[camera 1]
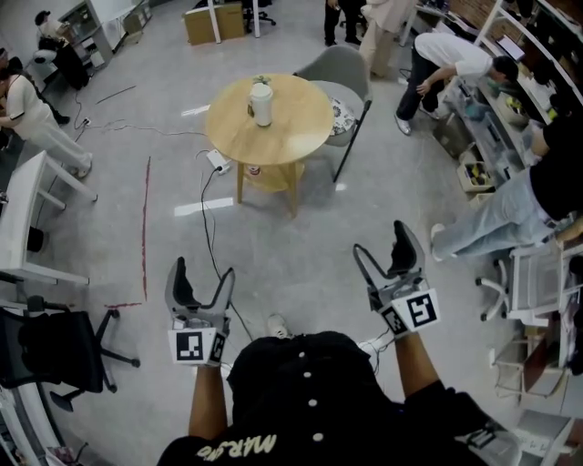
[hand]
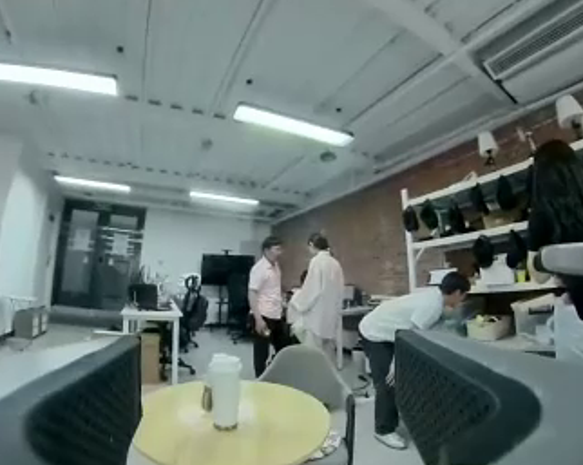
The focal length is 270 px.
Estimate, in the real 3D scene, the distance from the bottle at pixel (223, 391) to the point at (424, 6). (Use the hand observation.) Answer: Looks like 2.50 meters.
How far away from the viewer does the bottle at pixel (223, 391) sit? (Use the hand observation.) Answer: I'd say 0.68 meters.
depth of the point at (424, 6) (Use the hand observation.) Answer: It's roughly 1.49 meters from the lens.
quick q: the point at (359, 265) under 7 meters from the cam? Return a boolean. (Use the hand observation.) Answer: True
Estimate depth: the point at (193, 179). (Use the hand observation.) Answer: It's 4.80 meters away.
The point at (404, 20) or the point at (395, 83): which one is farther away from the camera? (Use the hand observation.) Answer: That would be the point at (395, 83).
